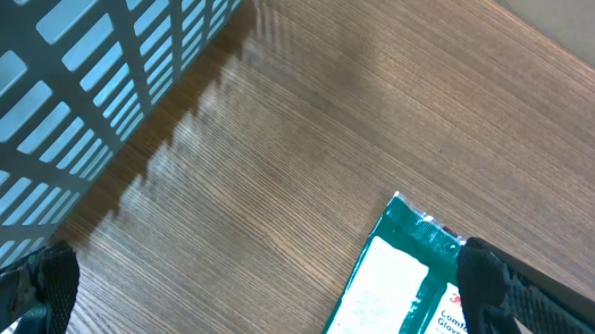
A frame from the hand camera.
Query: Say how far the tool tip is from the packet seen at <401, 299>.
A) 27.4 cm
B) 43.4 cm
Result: A
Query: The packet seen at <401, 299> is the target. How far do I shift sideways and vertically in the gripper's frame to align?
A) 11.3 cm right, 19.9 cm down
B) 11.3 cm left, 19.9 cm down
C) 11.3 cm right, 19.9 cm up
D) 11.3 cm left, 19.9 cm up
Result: A
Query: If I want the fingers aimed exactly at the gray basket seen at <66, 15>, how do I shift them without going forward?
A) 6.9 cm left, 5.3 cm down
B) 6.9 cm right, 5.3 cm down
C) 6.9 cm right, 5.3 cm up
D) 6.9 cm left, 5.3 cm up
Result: D
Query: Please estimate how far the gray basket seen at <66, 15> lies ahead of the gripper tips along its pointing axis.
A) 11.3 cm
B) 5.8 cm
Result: B
